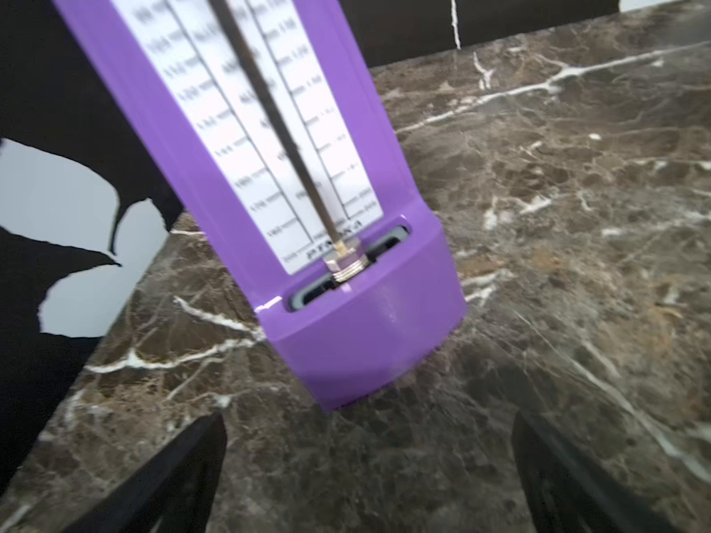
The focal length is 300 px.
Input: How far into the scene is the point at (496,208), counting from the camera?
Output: Around 19.0 cm.
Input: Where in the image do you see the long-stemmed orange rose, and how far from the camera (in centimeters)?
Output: The camera can't see the long-stemmed orange rose from here.
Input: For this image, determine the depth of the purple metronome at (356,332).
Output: Around 12.2 cm.
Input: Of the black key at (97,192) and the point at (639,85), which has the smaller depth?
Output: There isn't a black key in this view.
